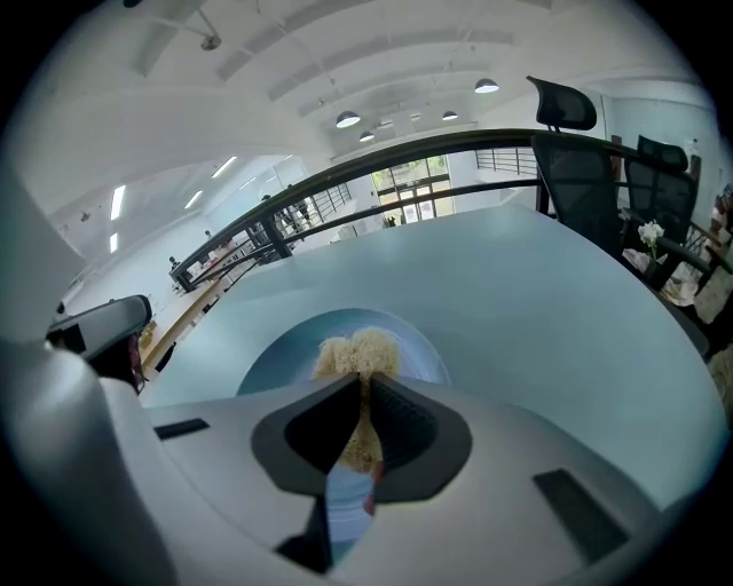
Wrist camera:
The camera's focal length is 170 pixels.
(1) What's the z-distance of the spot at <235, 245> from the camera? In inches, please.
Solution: 87.3 inches
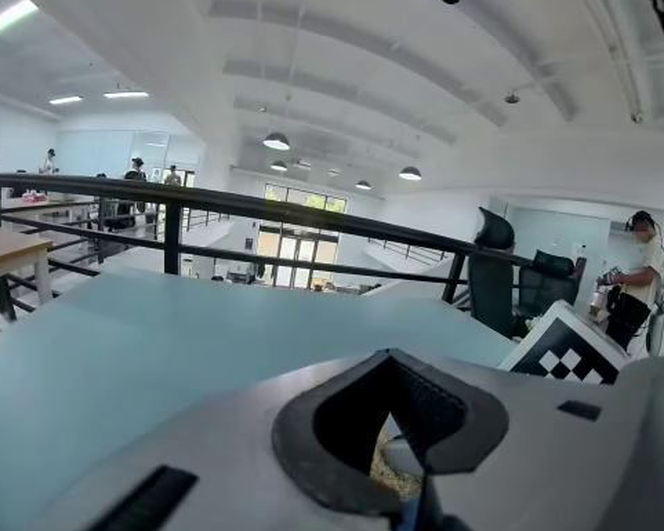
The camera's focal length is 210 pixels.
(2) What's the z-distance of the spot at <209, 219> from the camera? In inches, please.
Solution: 209.5 inches
